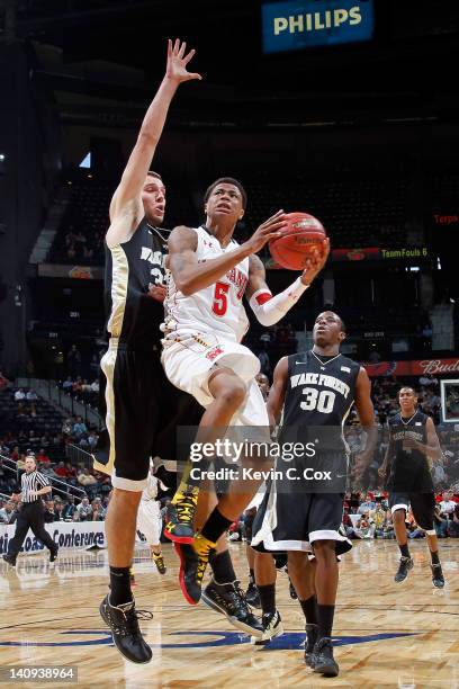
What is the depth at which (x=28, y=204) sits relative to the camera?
2931 cm

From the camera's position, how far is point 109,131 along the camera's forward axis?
110 feet

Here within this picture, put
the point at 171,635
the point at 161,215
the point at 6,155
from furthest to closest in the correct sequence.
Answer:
the point at 6,155 → the point at 171,635 → the point at 161,215

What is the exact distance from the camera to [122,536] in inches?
177

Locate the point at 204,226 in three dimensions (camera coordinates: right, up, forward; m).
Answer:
(-0.15, 0.68, 4.92)

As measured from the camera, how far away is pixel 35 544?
1808cm

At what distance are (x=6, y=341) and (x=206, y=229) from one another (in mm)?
24196

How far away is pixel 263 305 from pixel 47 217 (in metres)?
27.6

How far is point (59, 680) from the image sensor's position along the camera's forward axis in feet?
15.1

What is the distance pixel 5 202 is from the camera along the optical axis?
93.7 ft

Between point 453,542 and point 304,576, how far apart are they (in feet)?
44.9

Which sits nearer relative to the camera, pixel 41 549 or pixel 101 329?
pixel 41 549

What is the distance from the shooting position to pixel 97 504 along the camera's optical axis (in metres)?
19.3

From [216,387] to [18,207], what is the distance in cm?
2593

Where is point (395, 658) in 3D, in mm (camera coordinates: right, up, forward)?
(1043, -1970, 5324)

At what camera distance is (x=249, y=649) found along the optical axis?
5.88 metres

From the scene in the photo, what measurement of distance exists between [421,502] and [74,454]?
47.1 ft

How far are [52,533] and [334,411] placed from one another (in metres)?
13.0

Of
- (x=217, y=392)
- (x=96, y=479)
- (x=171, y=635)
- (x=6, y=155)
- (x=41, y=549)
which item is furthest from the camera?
(x=6, y=155)

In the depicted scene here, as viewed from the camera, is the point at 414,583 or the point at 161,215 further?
the point at 414,583

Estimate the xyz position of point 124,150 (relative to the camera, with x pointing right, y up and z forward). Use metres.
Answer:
(-4.22, 7.78, 33.94)

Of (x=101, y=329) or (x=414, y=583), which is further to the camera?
(x=101, y=329)

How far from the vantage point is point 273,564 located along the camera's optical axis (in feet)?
21.0
